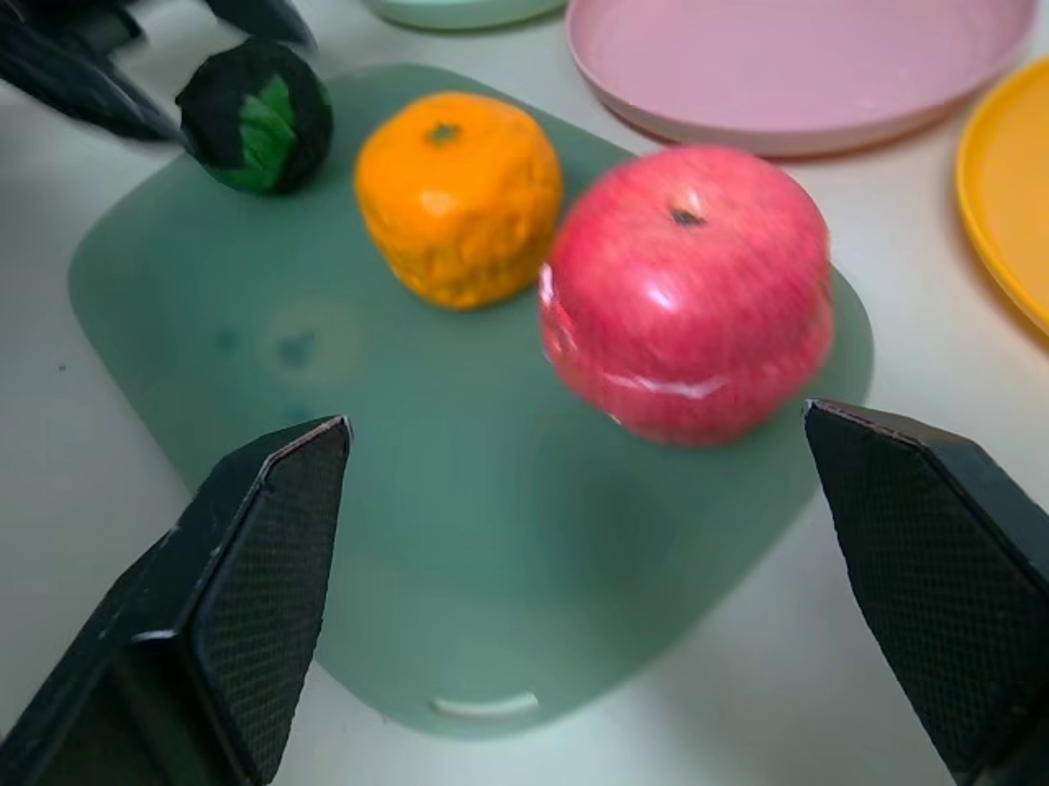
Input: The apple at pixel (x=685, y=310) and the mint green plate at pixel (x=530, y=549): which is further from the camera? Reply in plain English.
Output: The mint green plate, I'd say.
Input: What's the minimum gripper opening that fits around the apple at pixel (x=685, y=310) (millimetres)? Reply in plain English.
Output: 72 mm or so.
